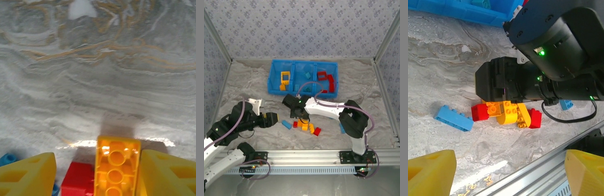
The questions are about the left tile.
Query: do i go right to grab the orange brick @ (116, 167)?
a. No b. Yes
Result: b
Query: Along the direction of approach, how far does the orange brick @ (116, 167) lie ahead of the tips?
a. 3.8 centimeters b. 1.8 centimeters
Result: b
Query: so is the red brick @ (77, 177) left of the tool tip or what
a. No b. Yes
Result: b
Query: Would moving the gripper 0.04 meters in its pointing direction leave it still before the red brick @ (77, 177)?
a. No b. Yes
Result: a
